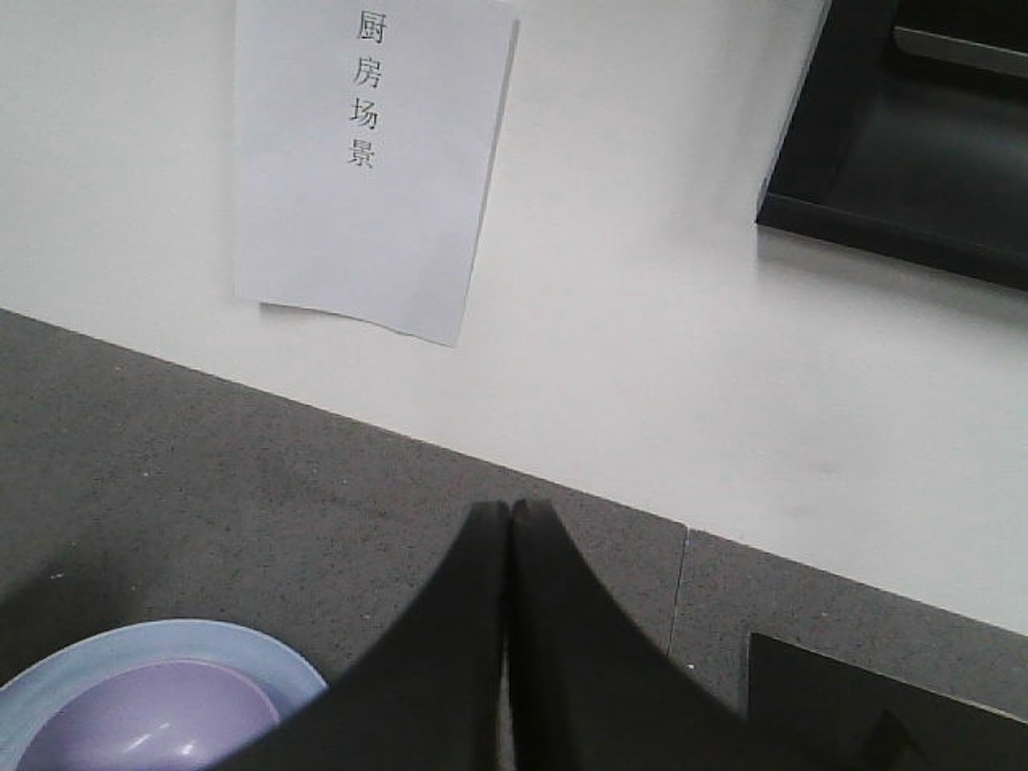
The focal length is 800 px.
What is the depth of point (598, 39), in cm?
56.1
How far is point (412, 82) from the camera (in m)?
0.610
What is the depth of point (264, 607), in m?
0.586
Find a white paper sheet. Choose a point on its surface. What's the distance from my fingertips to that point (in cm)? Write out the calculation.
Where the fingertips would meet: at (514, 560), depth ≈ 12.0 cm
White paper sheet: at (370, 97), depth ≈ 62.3 cm
Forward = object depth − fingertip depth = 62.3 − 12.0 = 50.3 cm
Right of the fingertips ≈ -11.2 cm
Down from the fingertips ≈ -23.6 cm
Distance = √(forward² + right² + down²) = √(50.3² + (-11.2)² + (-23.6)²) = 56.7 cm
